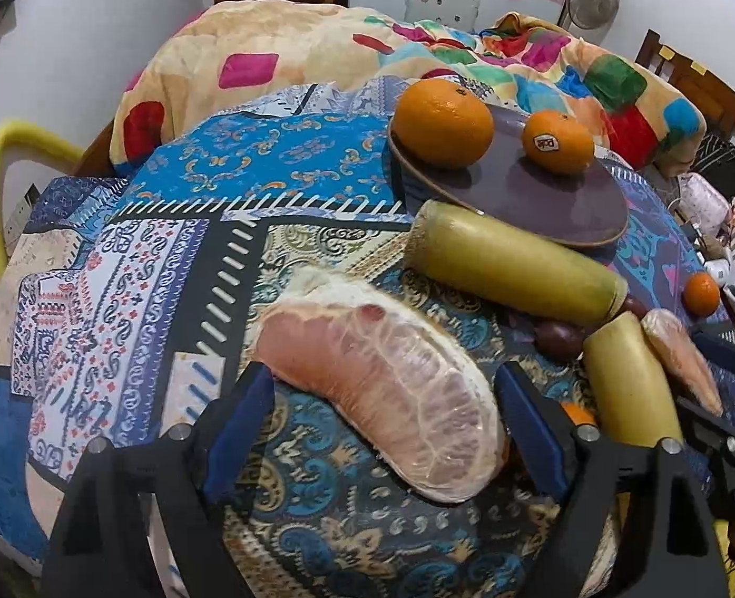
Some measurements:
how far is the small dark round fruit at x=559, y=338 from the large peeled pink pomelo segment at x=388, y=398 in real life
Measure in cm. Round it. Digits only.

9

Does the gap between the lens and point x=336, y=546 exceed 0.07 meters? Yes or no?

yes

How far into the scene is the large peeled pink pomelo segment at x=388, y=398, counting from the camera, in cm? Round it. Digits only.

11

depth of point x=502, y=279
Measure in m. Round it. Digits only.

0.13

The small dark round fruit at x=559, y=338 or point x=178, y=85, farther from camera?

point x=178, y=85

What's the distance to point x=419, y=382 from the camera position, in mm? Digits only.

111

